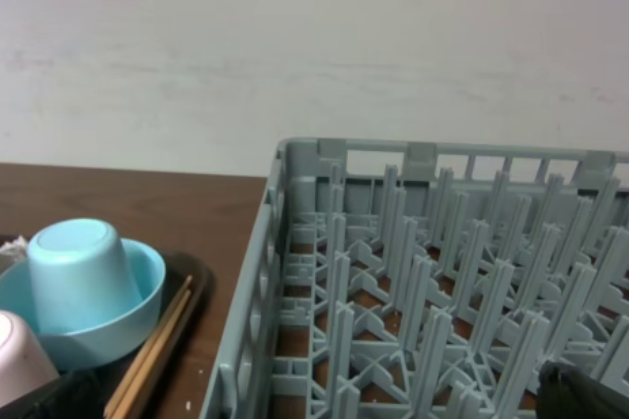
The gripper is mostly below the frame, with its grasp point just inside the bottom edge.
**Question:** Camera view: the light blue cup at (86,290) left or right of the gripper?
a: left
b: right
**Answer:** a

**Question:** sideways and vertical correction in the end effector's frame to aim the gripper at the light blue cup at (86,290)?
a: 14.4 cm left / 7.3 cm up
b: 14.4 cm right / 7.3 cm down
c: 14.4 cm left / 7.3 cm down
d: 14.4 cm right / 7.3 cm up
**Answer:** c

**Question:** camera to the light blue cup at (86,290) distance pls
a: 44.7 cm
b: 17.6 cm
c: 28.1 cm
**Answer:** c

